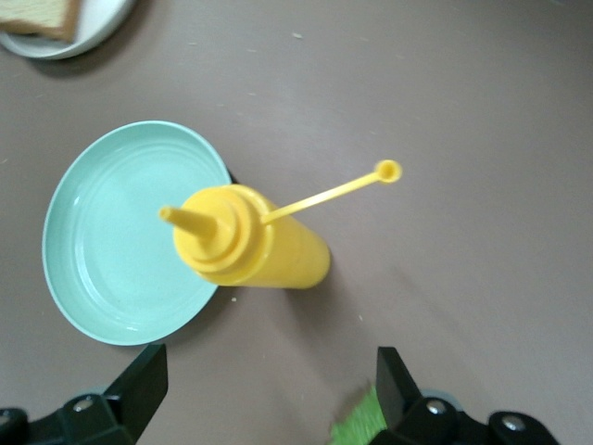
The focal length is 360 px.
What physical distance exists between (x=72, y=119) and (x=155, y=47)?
4.77 inches

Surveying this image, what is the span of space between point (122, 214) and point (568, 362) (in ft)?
1.234

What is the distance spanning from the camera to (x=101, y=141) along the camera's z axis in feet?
1.112

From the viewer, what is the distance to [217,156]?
30.2 cm

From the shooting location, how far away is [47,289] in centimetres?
35.9

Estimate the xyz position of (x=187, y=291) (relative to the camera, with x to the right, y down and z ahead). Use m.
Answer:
(-0.095, 0.058, 0.307)

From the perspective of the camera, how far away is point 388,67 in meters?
0.306

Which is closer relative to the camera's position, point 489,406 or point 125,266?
point 489,406

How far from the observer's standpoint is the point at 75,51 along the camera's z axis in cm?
38.6

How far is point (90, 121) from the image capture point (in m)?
0.384

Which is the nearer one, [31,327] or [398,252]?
[398,252]

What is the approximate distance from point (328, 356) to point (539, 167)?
211 millimetres

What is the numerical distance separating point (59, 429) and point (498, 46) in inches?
13.90

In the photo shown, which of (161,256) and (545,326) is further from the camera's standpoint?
(161,256)

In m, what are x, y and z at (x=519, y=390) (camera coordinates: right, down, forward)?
(0.148, 0.112, 0.239)

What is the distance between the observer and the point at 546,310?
0.243m

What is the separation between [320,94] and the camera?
318 millimetres
